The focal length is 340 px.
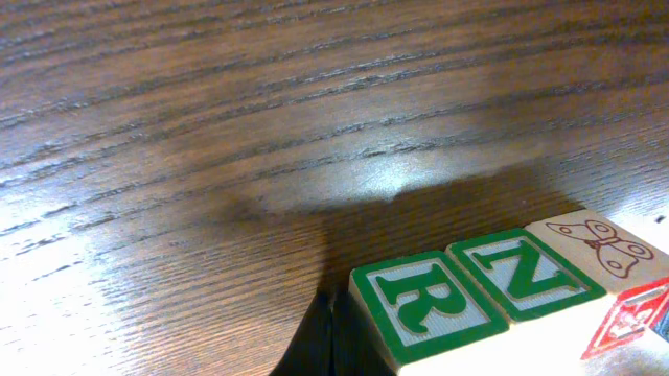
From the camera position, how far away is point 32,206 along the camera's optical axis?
0.061 meters

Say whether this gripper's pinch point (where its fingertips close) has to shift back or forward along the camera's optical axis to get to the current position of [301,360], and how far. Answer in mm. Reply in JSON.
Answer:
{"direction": "back", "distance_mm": 36}

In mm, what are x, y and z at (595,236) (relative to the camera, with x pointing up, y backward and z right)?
(-15, -104, 80)

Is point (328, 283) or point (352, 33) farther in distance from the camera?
point (328, 283)

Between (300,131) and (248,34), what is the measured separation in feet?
0.066

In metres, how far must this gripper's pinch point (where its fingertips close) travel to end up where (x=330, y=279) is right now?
0.009

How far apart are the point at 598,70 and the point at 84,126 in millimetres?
117

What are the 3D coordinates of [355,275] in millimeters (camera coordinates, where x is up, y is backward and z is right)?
(-23, -91, 5)

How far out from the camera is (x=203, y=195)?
0.230 feet

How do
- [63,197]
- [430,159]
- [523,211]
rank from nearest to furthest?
[63,197] → [430,159] → [523,211]

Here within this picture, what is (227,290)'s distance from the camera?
84mm

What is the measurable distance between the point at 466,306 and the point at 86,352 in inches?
3.62

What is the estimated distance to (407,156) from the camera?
81 mm

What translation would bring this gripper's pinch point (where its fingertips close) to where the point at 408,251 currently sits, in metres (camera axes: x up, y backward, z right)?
(0.016, -0.003, 0.022)

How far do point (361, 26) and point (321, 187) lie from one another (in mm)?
34

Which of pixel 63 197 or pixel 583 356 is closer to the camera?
pixel 63 197

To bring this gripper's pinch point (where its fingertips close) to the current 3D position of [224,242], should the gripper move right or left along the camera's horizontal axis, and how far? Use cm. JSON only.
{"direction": "left", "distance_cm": 2.4}

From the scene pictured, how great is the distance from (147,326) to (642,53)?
0.475 feet

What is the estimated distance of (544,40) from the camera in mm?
77

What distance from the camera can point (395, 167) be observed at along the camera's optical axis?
0.269 ft

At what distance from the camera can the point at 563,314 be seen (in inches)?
3.22

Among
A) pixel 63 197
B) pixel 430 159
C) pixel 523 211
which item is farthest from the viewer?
pixel 523 211

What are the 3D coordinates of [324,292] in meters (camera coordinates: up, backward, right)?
(-0.029, -0.095, -0.003)

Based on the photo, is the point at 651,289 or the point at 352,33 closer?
the point at 352,33

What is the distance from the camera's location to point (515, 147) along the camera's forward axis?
9.1 cm

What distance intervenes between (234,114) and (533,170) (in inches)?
3.32

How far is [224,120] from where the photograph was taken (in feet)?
0.210
